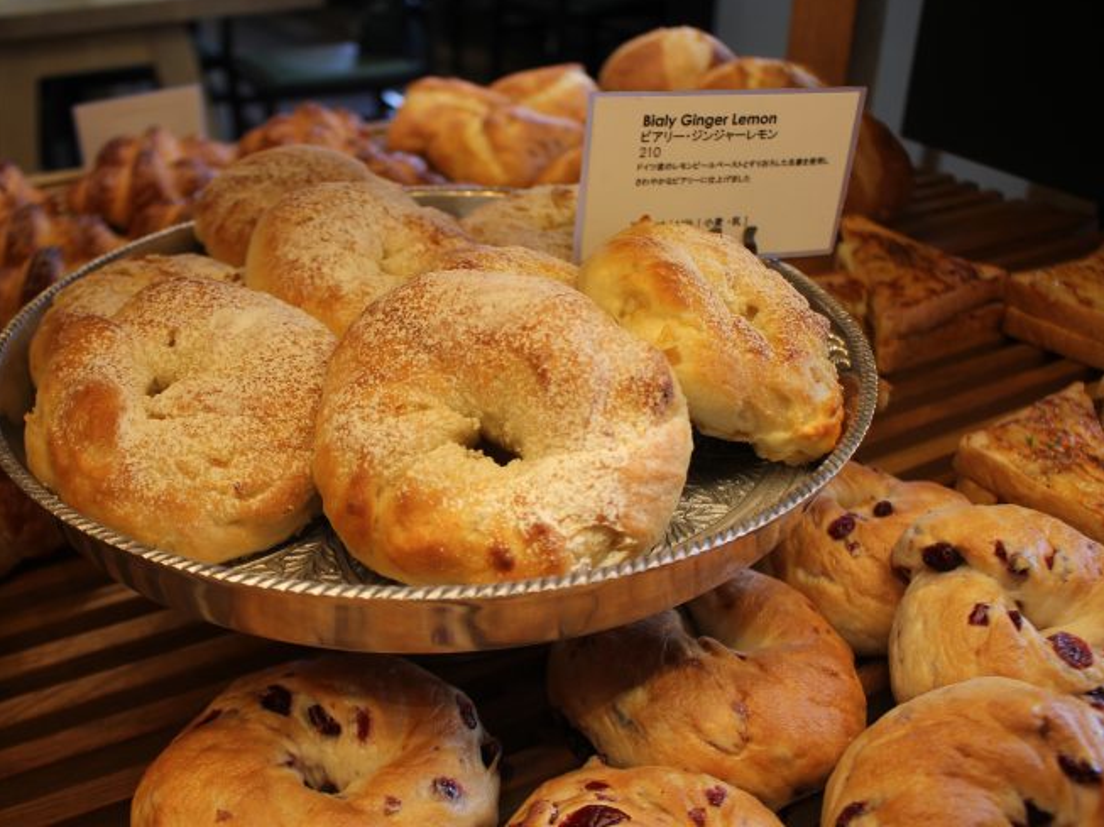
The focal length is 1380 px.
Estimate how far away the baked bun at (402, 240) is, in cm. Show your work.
Endpoints: (243, 271), (575, 278)
Real size ≈ 11.7 cm
Size in the image = √((575 - 243)² + (278 - 271)²) = 332 px
Distance = focal length · real size / size in the image = 1380 · 11.7 / 332 = 48.6 cm
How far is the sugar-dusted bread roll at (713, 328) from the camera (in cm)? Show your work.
Endpoints: (636, 222), (828, 454)
Real size ≈ 9.1 cm
Size in the image = √((828 - 636)² + (454 - 222)²) = 301 px
Distance = focal length · real size / size in the image = 1380 · 9.1 / 301 = 41.7 cm
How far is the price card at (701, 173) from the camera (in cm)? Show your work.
Endpoints: (579, 175), (850, 173)
Real size ≈ 9.8 cm
Size in the image = √((850 - 579)² + (175 - 173)²) = 271 px
Distance = focal length · real size / size in the image = 1380 · 9.8 / 271 = 49.9 cm
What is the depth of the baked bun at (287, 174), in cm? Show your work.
Endpoints: (205, 250), (358, 159)
Real size ≈ 7.3 cm
Size in the image = √((358 - 205)² + (250 - 159)²) = 178 px
Distance = focal length · real size / size in the image = 1380 · 7.3 / 178 = 56.6 cm
